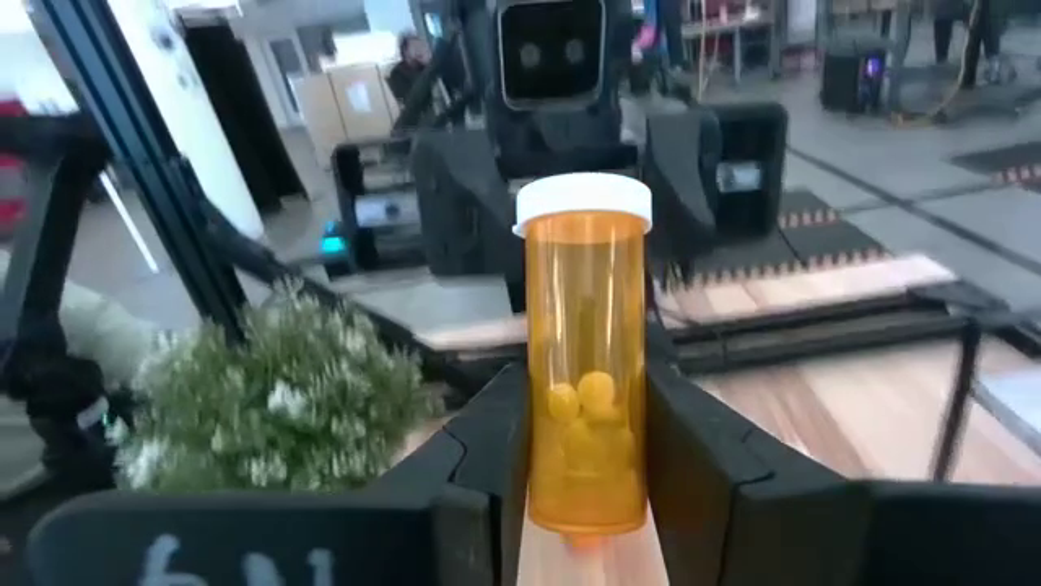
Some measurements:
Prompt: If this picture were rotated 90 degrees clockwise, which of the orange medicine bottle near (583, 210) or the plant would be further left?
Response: the plant

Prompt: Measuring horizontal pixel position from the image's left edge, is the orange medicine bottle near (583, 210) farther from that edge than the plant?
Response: yes

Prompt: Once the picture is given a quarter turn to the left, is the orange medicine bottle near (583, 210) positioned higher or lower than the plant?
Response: higher

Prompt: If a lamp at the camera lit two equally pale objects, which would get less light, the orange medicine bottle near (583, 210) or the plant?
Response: the plant

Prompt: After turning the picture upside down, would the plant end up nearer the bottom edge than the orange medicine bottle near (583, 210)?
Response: no

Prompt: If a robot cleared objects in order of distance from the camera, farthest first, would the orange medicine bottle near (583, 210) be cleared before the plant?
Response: no

